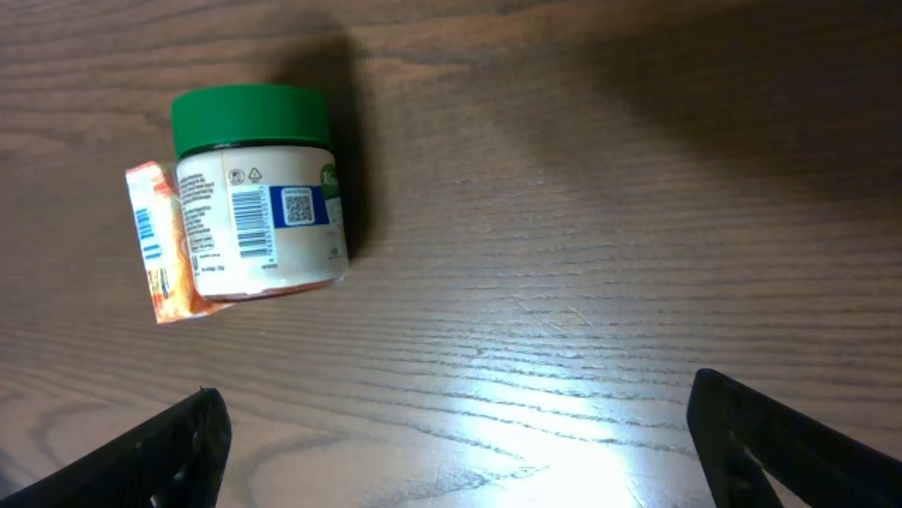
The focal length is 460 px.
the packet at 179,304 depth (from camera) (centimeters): 21.1
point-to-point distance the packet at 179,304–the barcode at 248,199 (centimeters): 7.3
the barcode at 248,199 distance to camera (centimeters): 17.7
